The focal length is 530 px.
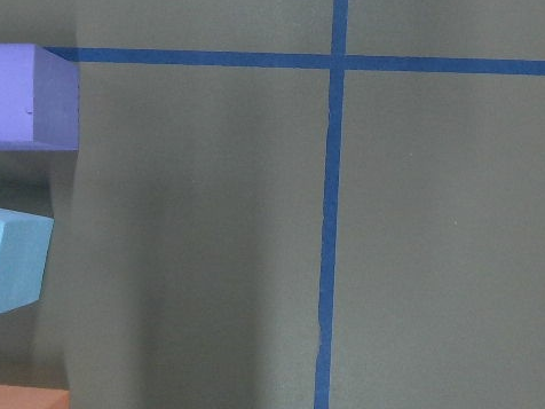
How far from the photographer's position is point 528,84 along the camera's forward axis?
1.158 feet

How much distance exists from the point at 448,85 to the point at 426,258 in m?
0.120

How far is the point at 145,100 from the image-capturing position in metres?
0.378

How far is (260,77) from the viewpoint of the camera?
370 mm

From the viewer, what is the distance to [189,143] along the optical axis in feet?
1.230

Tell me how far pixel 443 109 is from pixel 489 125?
0.108 ft

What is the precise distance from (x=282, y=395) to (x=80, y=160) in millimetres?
218

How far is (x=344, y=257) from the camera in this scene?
0.366 m

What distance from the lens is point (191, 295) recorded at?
14.79 inches

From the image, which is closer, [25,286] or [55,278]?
[25,286]

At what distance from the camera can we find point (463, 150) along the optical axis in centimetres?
35.8

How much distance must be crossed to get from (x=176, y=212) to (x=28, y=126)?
4.31 inches

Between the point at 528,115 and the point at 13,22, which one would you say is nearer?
the point at 528,115

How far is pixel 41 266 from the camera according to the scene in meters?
0.378

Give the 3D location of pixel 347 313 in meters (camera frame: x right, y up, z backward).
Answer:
(0.052, -0.075, -0.366)

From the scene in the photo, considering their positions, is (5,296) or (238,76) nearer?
(5,296)

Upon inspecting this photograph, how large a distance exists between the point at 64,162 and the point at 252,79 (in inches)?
5.78

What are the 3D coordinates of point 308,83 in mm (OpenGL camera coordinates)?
(25, 85, -367)

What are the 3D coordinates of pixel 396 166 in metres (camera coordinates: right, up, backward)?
(0.086, 0.026, -0.362)

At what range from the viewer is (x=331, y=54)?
0.365 metres

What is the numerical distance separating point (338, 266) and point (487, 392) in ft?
0.432
